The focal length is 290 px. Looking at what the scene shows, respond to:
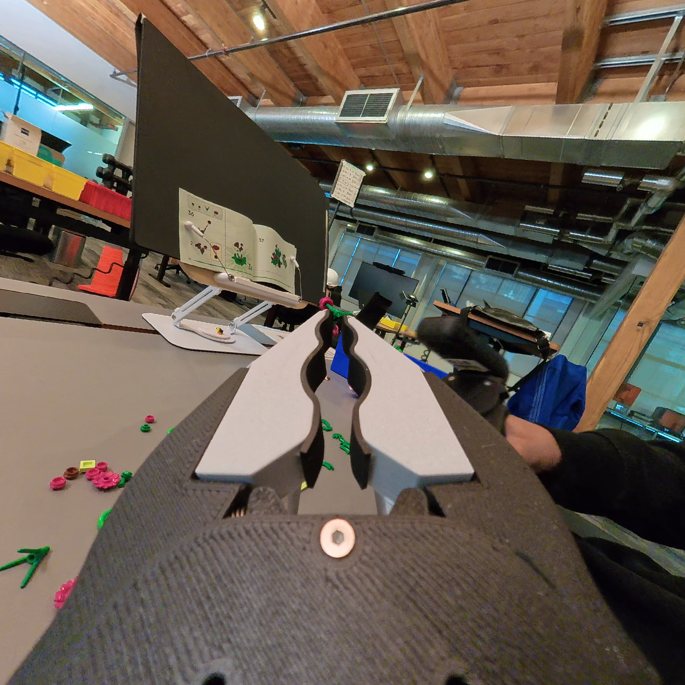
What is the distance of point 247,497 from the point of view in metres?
0.061

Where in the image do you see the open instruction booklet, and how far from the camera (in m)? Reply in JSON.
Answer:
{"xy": [235, 243], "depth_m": 0.469}

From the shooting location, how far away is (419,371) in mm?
95

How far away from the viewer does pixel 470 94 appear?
307.6cm

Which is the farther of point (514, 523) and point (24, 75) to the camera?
point (24, 75)

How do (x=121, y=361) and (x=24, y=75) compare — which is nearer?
(x=121, y=361)

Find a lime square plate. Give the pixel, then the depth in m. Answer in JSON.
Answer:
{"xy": [87, 464], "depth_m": 0.203}

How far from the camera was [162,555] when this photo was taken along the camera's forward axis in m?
0.049

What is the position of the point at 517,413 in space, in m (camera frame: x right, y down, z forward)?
(1.165, 0.473, 1.918)

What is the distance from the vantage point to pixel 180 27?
155.52 inches

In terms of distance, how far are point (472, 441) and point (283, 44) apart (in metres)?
5.121

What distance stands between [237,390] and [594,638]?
87mm

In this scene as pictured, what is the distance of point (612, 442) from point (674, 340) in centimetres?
673.3

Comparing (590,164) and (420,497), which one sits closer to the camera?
(420,497)

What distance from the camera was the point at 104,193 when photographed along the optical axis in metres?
1.298

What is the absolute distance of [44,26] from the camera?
436.4 centimetres

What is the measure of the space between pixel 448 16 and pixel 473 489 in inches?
152.58

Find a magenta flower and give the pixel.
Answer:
[324, 303]

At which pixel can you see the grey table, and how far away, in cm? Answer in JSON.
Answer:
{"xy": [111, 378], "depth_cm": 31.7}

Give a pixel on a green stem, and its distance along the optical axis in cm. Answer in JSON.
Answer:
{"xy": [36, 557], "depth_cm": 14.3}

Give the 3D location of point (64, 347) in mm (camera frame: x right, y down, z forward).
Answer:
(-324, 6, 335)

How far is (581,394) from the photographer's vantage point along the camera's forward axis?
6.707 feet
